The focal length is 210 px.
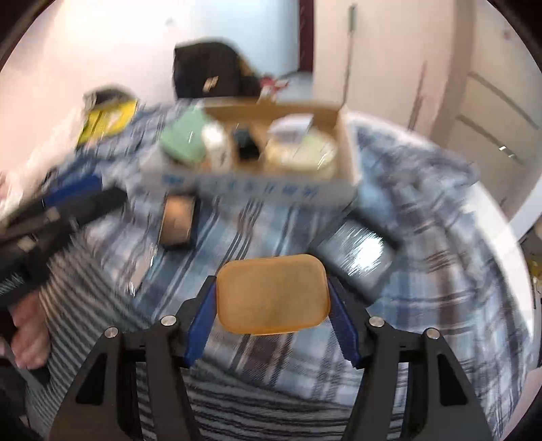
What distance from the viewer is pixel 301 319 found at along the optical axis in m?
0.10

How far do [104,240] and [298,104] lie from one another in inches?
12.86

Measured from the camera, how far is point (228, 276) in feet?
0.35

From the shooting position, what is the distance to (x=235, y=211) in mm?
198

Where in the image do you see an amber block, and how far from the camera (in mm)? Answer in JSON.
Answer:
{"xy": [273, 293], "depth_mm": 102}

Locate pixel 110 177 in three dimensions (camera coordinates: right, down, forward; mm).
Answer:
(-267, -81, 267)

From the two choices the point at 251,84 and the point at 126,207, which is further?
the point at 251,84

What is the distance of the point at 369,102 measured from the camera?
1.15 m

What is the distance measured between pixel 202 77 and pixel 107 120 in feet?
3.24

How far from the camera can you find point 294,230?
0.19m

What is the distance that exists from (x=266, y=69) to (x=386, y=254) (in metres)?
3.41

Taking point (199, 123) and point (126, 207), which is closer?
point (126, 207)

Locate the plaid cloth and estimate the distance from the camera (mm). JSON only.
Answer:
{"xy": [423, 271], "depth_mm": 154}

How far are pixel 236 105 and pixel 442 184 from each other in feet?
1.06

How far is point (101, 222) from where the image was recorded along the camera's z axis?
0.676 feet

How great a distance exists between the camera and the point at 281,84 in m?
2.55

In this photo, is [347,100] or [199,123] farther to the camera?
[347,100]

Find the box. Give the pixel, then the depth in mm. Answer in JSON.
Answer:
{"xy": [257, 192], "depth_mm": 198}

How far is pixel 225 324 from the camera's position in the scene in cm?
9.7

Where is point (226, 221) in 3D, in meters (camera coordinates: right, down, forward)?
(-0.042, -0.005, 0.197)
